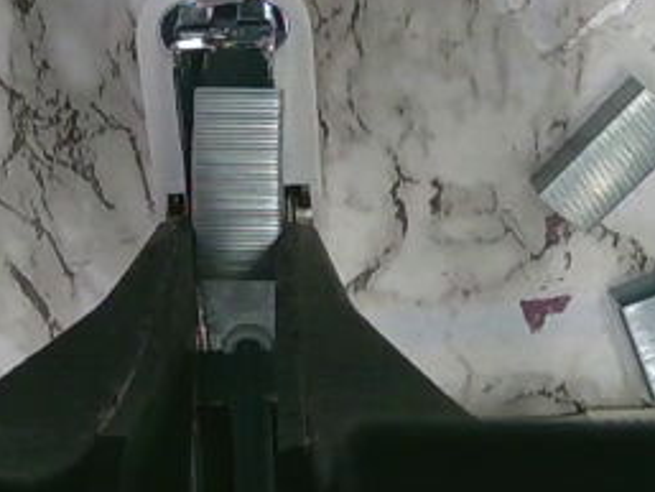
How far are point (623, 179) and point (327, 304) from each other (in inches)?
3.23

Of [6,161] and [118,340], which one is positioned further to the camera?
[6,161]

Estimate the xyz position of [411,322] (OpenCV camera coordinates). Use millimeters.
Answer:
(15, 14, 189)

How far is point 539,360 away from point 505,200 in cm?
3.5

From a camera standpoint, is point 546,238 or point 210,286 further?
point 546,238

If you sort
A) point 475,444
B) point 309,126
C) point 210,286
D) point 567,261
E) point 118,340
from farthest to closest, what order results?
1. point 567,261
2. point 309,126
3. point 210,286
4. point 118,340
5. point 475,444

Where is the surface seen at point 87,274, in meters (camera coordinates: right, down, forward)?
(-0.043, 0.005, 0.179)

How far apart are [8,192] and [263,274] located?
0.056 meters

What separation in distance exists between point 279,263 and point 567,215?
0.068 metres

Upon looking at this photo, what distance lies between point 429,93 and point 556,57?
0.022m

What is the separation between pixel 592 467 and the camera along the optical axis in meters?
0.035

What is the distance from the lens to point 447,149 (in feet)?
0.565

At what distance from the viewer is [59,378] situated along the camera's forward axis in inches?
3.53

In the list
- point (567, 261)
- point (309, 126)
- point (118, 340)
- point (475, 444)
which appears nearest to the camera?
point (475, 444)

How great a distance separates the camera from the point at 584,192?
6.83 inches

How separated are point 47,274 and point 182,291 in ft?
0.223

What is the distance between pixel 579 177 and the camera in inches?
6.78

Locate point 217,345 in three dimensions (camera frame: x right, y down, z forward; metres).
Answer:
(-0.015, 0.014, 0.142)

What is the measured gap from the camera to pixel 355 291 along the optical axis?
185 millimetres

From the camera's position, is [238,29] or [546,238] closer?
[238,29]

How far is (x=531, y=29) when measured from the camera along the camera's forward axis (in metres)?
0.163

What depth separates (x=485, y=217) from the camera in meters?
0.179

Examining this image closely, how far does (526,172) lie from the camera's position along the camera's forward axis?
0.575 ft
